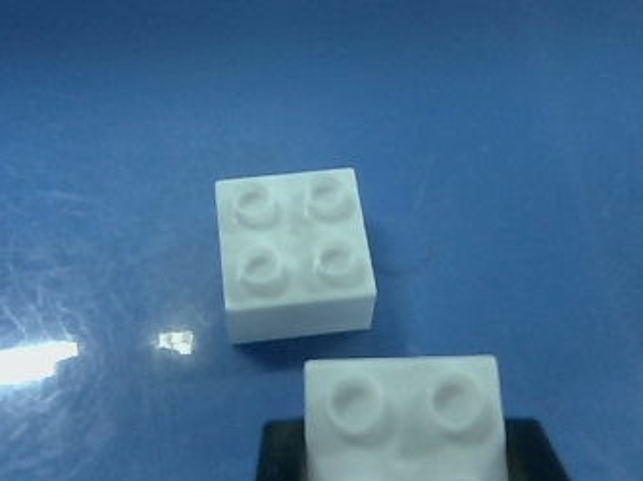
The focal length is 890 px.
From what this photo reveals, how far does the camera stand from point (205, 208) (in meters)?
0.221

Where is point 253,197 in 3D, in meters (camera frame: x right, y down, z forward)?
(-0.015, -0.010, 0.200)

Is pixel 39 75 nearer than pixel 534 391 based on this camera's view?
No

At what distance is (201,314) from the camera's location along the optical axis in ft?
0.685

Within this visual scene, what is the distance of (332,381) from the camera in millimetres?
148

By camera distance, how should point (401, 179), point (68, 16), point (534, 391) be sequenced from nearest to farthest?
1. point (534, 391)
2. point (401, 179)
3. point (68, 16)

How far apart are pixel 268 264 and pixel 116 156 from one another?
0.060m

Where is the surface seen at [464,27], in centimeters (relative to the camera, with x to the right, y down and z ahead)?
(4.1, -6.1, 25.1)

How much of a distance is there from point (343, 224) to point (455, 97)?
63mm

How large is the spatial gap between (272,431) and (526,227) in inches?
3.71

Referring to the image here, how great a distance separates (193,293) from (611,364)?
3.84 inches

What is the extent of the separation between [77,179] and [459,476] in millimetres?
127

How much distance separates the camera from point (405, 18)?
252 mm

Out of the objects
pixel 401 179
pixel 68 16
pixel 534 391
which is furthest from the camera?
pixel 68 16

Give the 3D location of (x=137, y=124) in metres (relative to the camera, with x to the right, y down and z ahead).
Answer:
(-0.048, -0.031, 0.233)

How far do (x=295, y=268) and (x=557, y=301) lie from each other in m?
0.065

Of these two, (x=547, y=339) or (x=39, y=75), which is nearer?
(x=547, y=339)

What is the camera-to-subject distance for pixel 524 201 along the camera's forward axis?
225 millimetres

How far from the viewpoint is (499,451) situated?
0.470 feet

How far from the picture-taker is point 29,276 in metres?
0.212

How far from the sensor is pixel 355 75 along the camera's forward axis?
0.792ft

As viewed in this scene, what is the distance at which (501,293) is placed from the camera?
0.213 meters
